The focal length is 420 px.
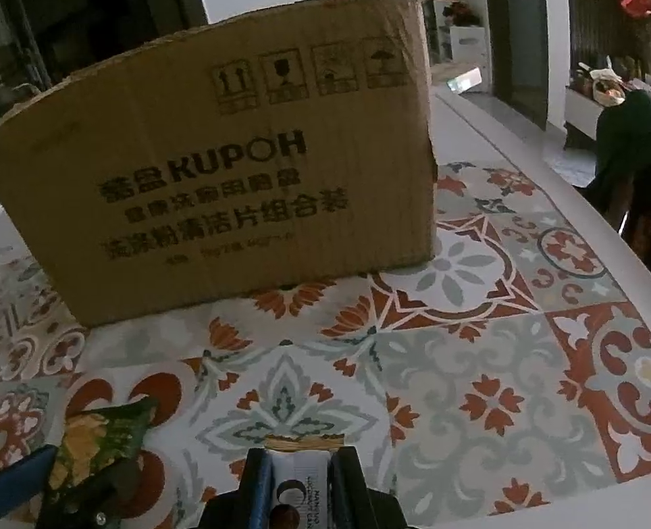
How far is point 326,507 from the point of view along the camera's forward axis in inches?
3.75

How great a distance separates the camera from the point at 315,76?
168mm

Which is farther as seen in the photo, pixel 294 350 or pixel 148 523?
pixel 294 350

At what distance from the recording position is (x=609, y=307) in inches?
7.64

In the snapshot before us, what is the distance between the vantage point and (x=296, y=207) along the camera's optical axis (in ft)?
0.684

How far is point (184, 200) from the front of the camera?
19.9cm

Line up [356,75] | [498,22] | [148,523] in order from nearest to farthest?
[148,523]
[356,75]
[498,22]

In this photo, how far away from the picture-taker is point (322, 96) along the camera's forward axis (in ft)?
0.571

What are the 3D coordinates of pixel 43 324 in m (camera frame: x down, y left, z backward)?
(0.037, 0.217, -0.266)

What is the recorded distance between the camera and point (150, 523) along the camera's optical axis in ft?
0.447

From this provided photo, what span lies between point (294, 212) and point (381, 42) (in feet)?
0.313

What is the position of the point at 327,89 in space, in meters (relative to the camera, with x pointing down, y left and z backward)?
(-0.078, -0.002, -0.172)

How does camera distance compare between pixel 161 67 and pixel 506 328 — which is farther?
pixel 506 328

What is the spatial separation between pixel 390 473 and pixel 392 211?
0.423 feet

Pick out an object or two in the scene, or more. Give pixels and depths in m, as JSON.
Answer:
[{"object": "cardboard box", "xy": [214, 180], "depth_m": 0.194}, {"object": "small candy bar", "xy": [300, 525], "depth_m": 0.092}]

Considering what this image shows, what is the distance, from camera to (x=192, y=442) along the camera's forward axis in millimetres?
168

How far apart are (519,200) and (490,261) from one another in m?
0.087

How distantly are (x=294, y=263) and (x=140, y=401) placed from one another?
0.111m
